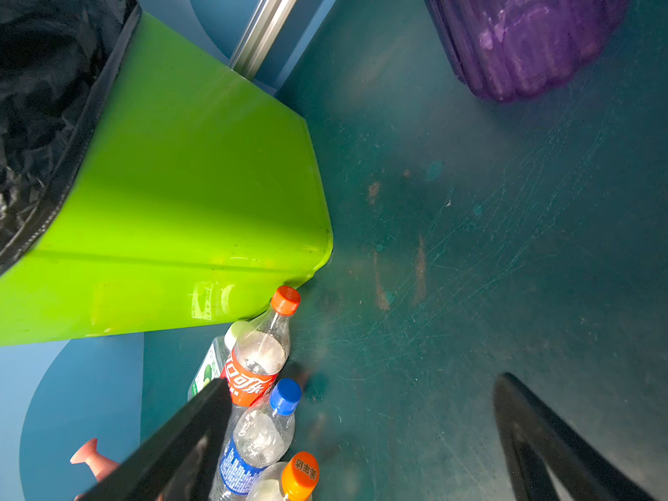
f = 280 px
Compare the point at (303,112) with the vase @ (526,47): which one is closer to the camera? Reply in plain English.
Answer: Checking the point at (303,112) against the vase @ (526,47), the one with less depth is the vase @ (526,47).
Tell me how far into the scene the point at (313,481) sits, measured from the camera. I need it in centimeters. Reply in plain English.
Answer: From the viewpoint of this photo, the point at (313,481) is 26.7 centimeters away.
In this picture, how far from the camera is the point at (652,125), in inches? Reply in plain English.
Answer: The distance from the camera to the point at (652,125) is 5.6 inches.
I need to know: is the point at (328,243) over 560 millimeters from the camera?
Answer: No
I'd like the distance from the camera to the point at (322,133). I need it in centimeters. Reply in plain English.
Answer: The point at (322,133) has a depth from the camera of 37.1 centimeters.
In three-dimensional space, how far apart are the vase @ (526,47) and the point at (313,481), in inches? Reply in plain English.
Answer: The actual distance between the vase @ (526,47) and the point at (313,481) is close to 13.7 inches.
